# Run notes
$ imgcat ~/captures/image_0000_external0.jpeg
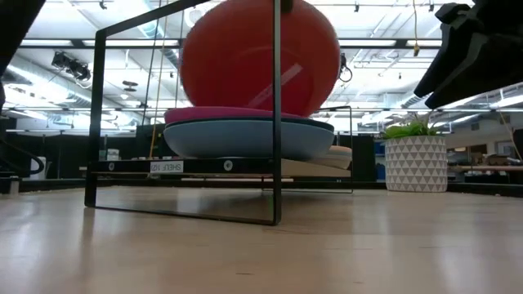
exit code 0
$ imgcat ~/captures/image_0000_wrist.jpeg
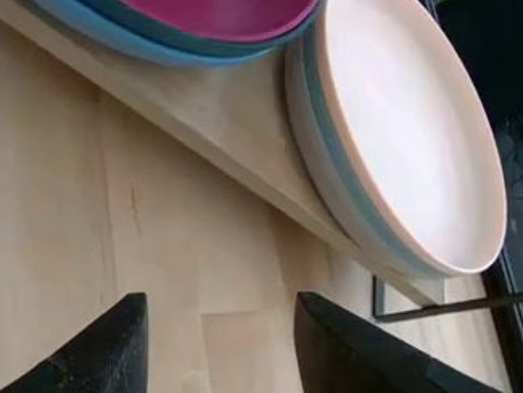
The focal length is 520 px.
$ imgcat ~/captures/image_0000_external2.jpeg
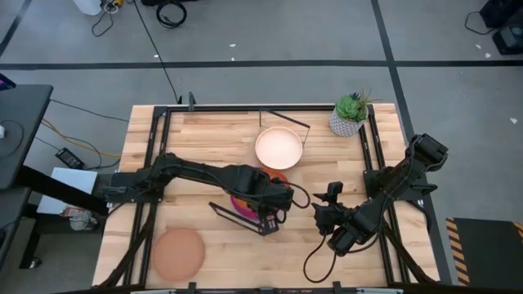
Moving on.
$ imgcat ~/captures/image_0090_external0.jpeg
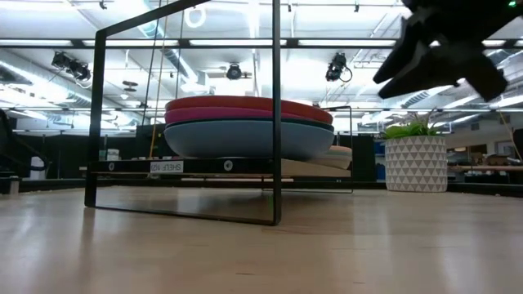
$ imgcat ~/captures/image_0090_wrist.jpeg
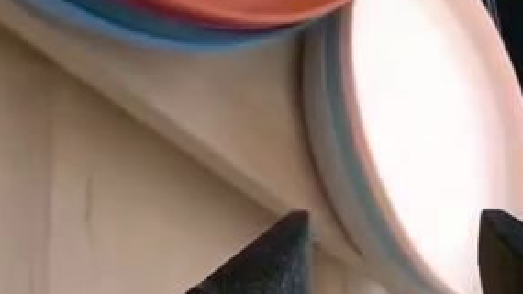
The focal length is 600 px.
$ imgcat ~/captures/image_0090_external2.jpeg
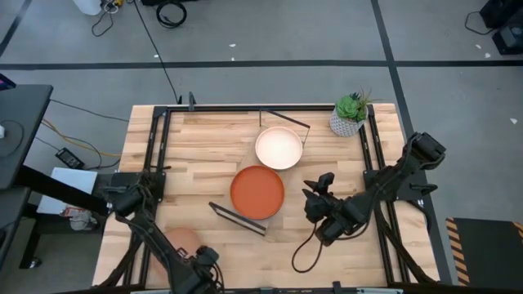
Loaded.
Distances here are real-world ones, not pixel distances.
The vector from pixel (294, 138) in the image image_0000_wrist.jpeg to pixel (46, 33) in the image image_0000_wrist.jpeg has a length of 5.2 inches.
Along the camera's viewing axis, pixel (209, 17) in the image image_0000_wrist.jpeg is 8.5 inches out.
